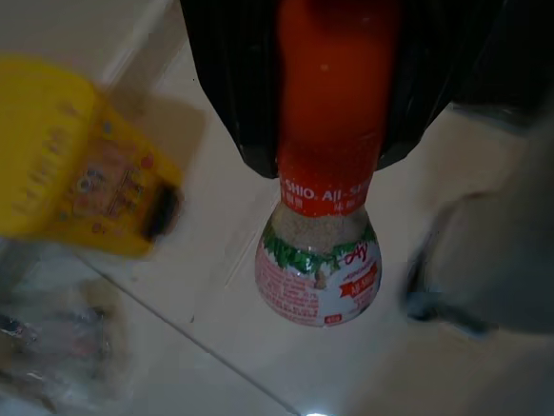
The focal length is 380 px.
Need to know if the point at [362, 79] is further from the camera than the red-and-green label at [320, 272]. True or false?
False
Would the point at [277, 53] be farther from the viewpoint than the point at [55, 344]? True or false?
False
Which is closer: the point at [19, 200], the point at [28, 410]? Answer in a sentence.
The point at [19, 200] is closest.
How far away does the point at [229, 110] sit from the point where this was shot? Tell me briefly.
Somewhere near 72 millimeters.
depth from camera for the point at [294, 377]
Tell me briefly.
Depth: 538 millimeters.
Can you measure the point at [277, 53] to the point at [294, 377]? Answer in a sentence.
I'd say 544 millimeters.
